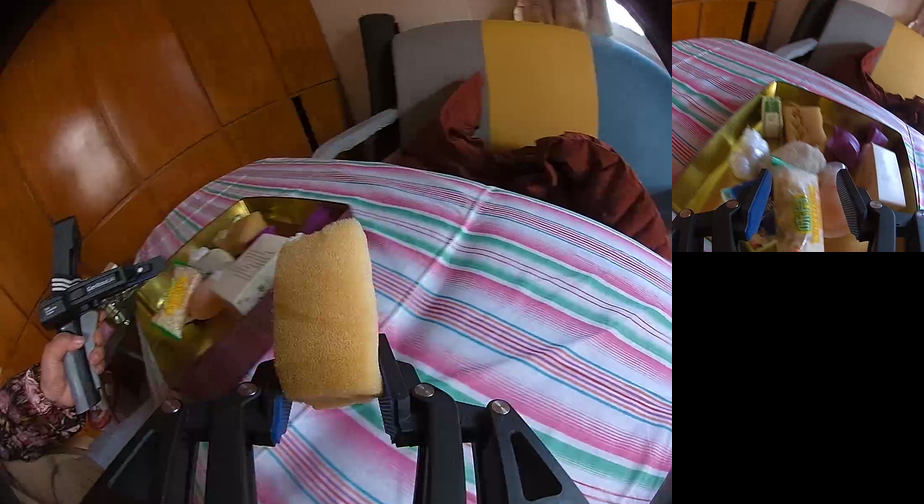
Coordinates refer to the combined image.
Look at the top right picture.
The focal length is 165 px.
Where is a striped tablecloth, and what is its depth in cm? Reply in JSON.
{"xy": [673, 92], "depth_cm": 25.9}
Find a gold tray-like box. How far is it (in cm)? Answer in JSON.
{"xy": [700, 177], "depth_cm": 16.1}
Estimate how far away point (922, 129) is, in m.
0.594
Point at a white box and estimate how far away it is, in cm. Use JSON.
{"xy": [887, 177], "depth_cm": 18.7}
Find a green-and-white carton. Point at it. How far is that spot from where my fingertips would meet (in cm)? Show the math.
Where the fingertips would meet: pixel (803, 170), depth ≈ 13.1 cm
Green-and-white carton: pixel (772, 115), depth ≈ 24.7 cm
Ahead = object depth − fingertip depth = 24.7 − 13.1 = 11.6 cm
Right of the fingertips ≈ -4.7 cm
Down from the fingertips ≈ -5.3 cm
Straight-line distance = √(ahead² + right² + down²) = √(11.6² + (-4.7)² + (-5.3)²) = 13.6 cm
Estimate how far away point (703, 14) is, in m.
0.549
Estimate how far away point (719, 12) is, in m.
0.626
